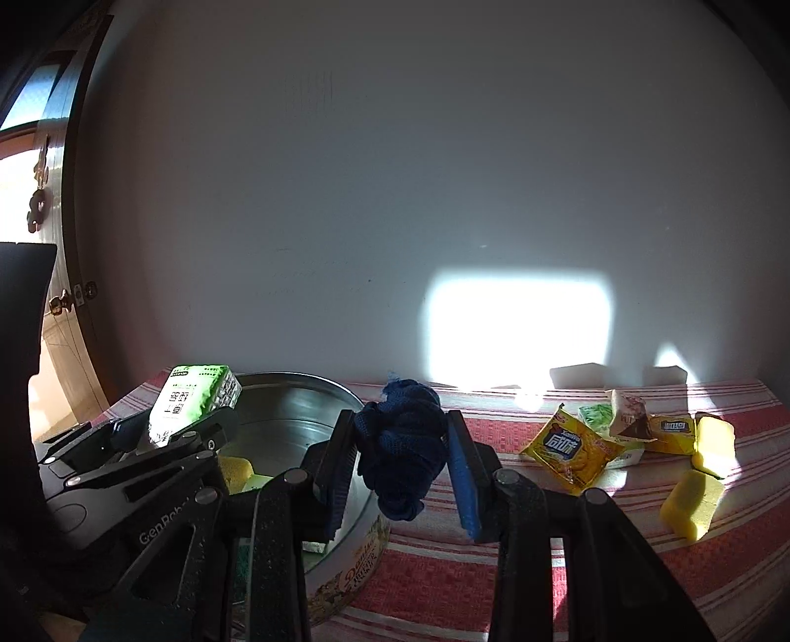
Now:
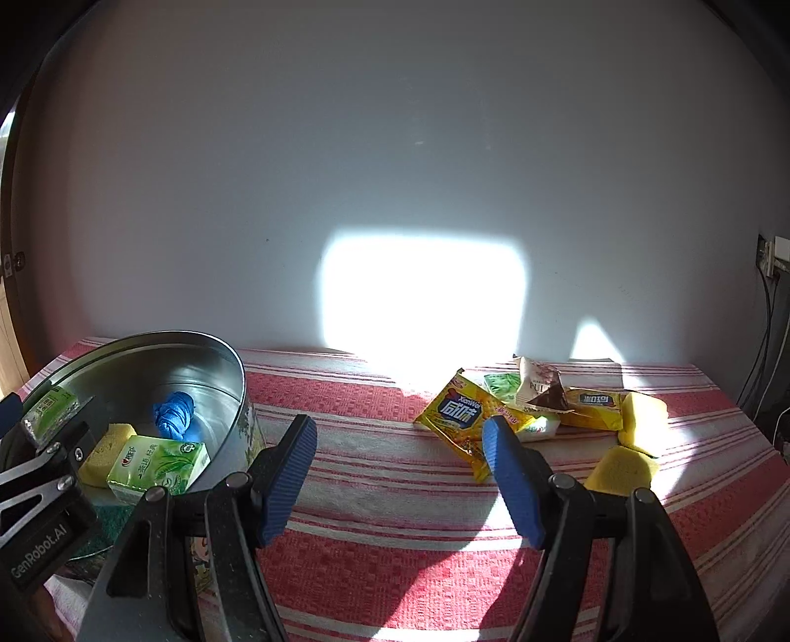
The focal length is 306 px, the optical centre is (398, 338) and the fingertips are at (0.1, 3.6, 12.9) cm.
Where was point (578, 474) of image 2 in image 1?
[657, 495]
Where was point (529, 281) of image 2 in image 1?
[613, 311]
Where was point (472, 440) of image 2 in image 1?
[573, 470]
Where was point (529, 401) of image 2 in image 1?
[620, 433]
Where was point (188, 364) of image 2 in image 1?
[297, 402]
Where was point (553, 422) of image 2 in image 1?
[639, 450]
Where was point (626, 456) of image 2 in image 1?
[697, 478]
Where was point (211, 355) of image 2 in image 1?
[320, 394]
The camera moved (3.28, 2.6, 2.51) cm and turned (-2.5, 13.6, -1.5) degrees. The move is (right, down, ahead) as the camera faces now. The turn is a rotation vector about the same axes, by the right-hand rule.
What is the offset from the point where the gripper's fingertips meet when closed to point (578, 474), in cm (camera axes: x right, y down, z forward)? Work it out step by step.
Same point in image 1: (657, 495)
Lens distortion: too large to triangulate
Depth ≈ 18.8 cm
Right of the camera ≈ 13.9 cm
Down from the camera ≈ 10.4 cm
From the fingertips = (right, down, depth) - fingertips = (13.9, 10.4, 18.8) - (0.1, 3.6, 12.9) = (13.8, 6.8, 5.9) cm
Would closing now pinch that exact spot? no
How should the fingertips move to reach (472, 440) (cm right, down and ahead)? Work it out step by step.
Same point in image 1: (573, 470)
Lens distortion: too large to triangulate
Depth ≈ 20.0 cm
Right of the camera ≈ 5.2 cm
Down from the camera ≈ 7.1 cm
From the fingertips = (right, down, depth) - fingertips = (5.2, 7.1, 20.0) - (0.1, 3.6, 12.9) = (5.1, 3.5, 7.1) cm
Would closing now pinch that exact spot? no
